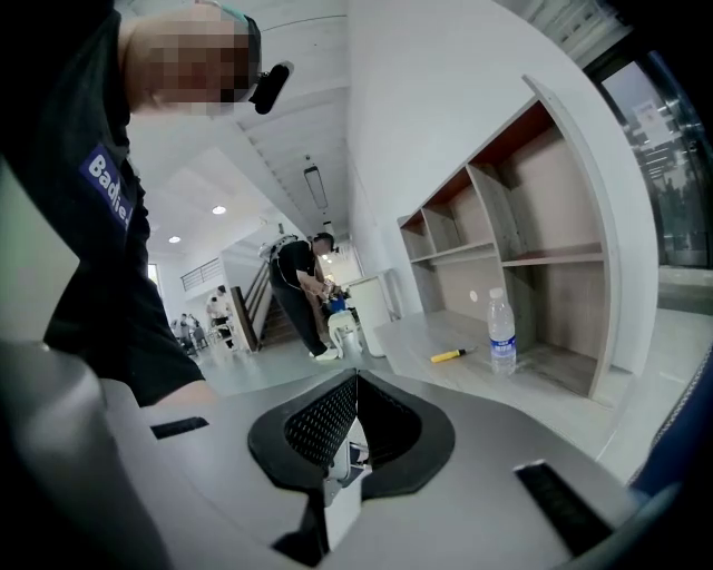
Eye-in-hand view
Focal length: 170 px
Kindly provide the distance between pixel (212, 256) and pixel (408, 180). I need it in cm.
That's roughly 551 centimeters.

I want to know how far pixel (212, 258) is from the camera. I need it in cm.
400 centimeters, roughly.

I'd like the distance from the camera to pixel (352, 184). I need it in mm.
About 2198 millimeters.

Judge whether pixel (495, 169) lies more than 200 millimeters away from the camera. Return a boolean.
True

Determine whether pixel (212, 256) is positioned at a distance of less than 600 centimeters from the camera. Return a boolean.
True

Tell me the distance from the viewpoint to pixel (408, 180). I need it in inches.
It's about 32 inches away.

